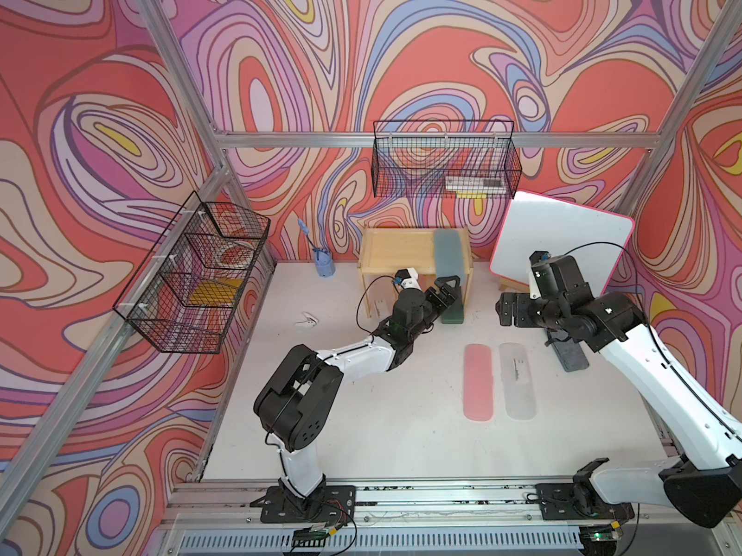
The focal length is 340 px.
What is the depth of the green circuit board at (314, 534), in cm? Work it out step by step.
Edge pixels: (293, 534), (335, 534)
Real size ≈ 9.2 cm
Size in pixels = 335 - 293 = 42 px
Depth = focal length * real size / size in pixels = 340 * 9.2 / 42 = 74.5 cm
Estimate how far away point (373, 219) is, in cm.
113.8
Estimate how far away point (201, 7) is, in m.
0.711
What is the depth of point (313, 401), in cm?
48.3
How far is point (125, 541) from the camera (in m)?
0.644
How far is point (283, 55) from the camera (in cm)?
78.6
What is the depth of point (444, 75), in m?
0.827
